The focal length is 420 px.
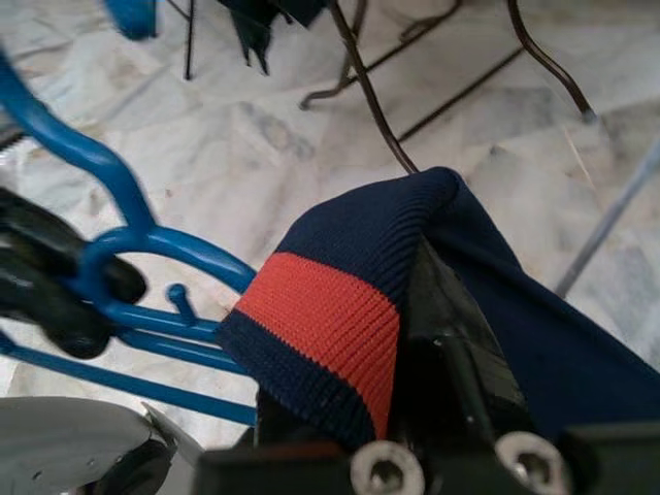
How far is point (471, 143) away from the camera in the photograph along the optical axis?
1023 millimetres

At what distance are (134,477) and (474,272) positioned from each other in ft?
1.200

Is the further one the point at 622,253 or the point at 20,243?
the point at 622,253

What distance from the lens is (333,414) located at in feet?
0.205

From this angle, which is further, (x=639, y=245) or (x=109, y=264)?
(x=639, y=245)

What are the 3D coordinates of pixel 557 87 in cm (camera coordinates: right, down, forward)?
(57.0, -39.8, 105.3)

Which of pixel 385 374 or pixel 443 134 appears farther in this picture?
pixel 443 134

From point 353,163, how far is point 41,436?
2.761 feet

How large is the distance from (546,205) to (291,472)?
98.0 cm

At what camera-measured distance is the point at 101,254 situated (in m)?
0.133

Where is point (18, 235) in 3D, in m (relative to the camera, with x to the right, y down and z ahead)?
(-0.115, -0.003, 0.152)

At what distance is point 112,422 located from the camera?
0.344m

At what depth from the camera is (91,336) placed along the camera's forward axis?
0.146m

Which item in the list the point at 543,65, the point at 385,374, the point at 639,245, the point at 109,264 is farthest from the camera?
the point at 543,65

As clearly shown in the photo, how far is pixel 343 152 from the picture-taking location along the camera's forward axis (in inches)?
40.99

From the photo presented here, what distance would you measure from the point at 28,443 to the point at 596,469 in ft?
1.132

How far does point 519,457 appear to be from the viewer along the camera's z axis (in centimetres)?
6.0

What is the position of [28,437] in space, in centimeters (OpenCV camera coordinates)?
(-20.6, 13.1, 28.2)

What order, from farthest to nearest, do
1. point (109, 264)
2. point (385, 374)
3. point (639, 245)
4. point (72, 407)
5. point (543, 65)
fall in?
point (543, 65)
point (639, 245)
point (72, 407)
point (109, 264)
point (385, 374)

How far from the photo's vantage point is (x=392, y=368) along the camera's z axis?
0.200ft

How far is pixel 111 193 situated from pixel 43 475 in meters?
0.278

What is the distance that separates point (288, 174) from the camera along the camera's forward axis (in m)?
1.050

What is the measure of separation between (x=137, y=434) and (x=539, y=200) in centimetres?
87.6
